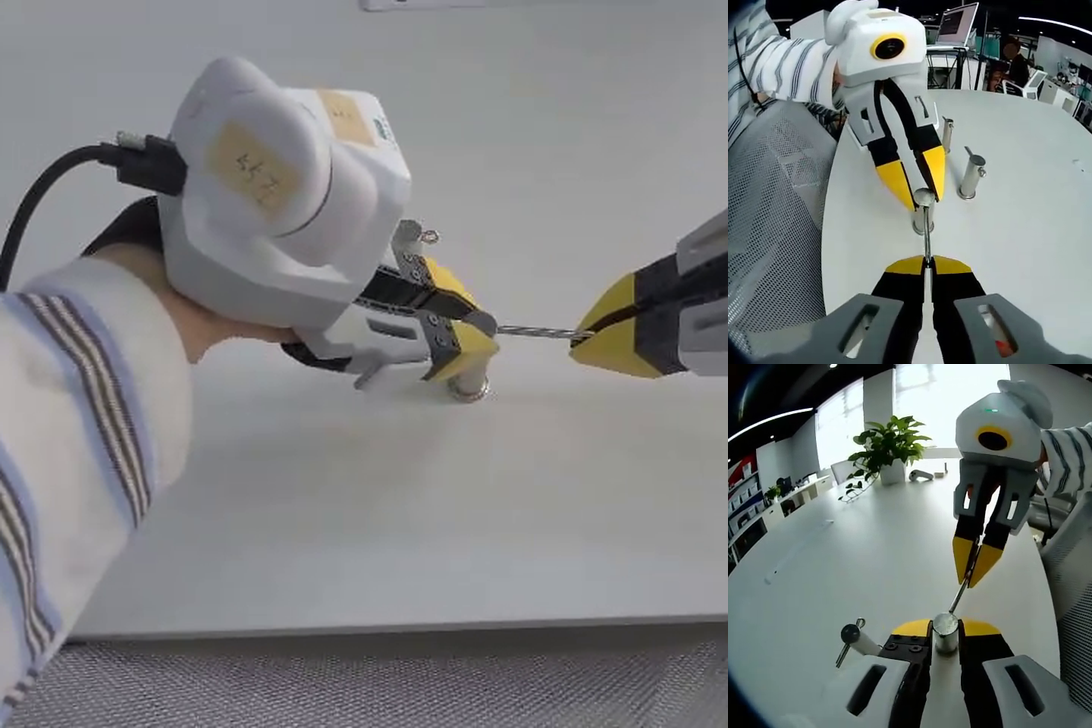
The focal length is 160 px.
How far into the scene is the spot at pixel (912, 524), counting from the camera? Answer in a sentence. Looking through the camera, the spot at pixel (912, 524) is about 381 millimeters away.
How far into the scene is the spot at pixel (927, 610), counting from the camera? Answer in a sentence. Looking through the camera, the spot at pixel (927, 610) is about 193 millimeters away.
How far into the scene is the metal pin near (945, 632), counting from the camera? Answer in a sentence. Looking through the camera, the metal pin near (945, 632) is about 104 millimeters away.
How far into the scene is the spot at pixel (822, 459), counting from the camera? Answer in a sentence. Looking through the camera, the spot at pixel (822, 459) is about 3088 millimeters away.
